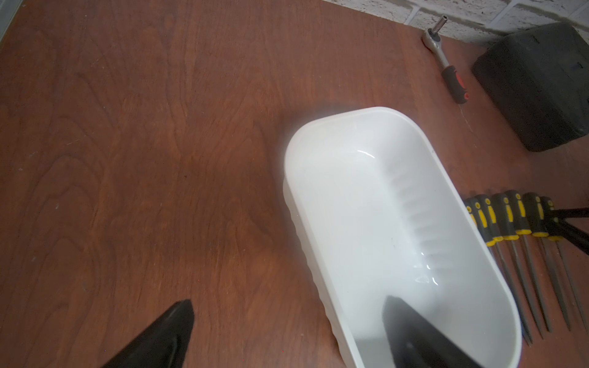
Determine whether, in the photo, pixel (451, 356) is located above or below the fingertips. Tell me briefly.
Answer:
In the photo, pixel (451, 356) is below the fingertips.
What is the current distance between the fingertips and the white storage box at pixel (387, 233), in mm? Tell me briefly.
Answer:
approx 190 mm
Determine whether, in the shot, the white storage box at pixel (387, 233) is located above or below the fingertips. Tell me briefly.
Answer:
The white storage box at pixel (387, 233) appears above the fingertips in the shot.
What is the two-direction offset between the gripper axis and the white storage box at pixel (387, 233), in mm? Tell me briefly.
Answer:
Move 115 mm right and 71 mm down.
